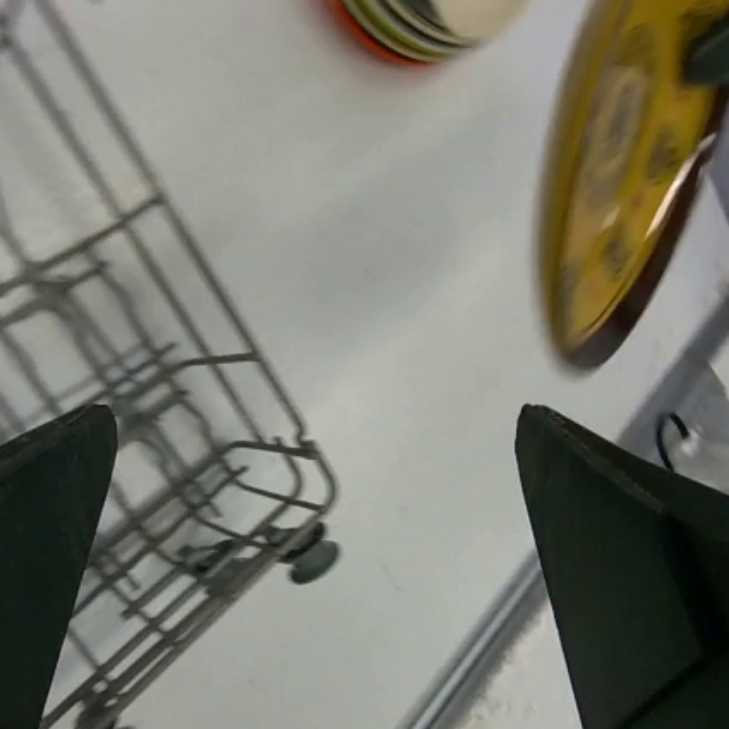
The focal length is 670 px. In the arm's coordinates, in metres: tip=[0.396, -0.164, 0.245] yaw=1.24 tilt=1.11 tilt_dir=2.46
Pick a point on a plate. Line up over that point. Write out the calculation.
Plate: at (637, 132)
Where the gripper would land: (68, 420)
Error right in the image ≈ 0.114 m
Error up in the image ≈ 0.090 m
Image right, in the arm's axes = (cos(yaw), sin(yaw)) = (cos(1.24), sin(1.24)) = (0.325, 0.946)
Image up, in the arm's axes = (-sin(yaw), cos(yaw)) = (-0.946, 0.325)
Move = error right · image right + error up · image up = 0.114 · (0.325, 0.946) + 0.090 · (-0.946, 0.325) = (-0.048, 0.137) m
Goal = tip + move = (0.396, -0.164) + (-0.048, 0.137) = (0.348, -0.027) m
Length of the move = √((-0.048)² + 0.137²) = 0.145 m
Lined up to begin with (within 0.02 m)? 0.145 ≥ 0.02, so no
